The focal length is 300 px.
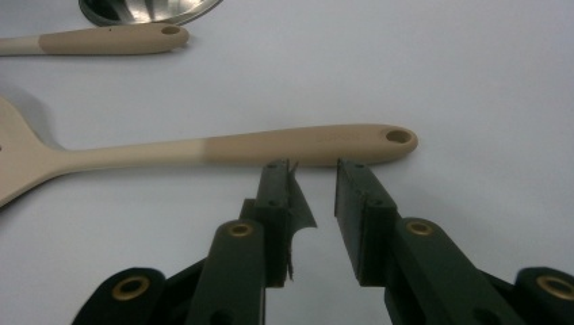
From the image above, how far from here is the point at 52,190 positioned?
0.184 m

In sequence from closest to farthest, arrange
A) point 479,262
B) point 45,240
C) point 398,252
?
point 398,252 < point 479,262 < point 45,240

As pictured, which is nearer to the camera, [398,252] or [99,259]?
[398,252]

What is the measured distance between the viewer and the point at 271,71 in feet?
0.706

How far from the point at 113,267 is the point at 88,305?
0.126 m

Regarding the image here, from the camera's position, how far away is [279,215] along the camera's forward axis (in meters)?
0.077

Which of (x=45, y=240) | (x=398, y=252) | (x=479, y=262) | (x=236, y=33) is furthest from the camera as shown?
(x=236, y=33)

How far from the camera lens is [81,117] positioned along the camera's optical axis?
8.24 inches

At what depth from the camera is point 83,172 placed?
188 mm

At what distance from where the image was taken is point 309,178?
17.5 cm

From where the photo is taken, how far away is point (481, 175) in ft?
0.552

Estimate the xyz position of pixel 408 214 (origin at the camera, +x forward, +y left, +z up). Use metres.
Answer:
(0.160, -0.066, -0.029)

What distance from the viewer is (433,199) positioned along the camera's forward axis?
6.44 inches

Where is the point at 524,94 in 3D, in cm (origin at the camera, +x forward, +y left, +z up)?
(19.0, -15.5, 4.4)

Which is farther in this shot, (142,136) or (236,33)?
(236,33)

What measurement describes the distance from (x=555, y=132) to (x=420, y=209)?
100 mm

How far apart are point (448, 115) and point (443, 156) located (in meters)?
0.031

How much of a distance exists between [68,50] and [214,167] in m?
0.168

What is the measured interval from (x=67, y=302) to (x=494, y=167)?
247 millimetres

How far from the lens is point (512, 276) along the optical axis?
0.461 ft

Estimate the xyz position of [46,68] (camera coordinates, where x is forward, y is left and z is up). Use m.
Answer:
(0.233, 0.191, 0.075)

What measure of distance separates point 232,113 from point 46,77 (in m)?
0.157

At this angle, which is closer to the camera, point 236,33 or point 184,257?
point 184,257
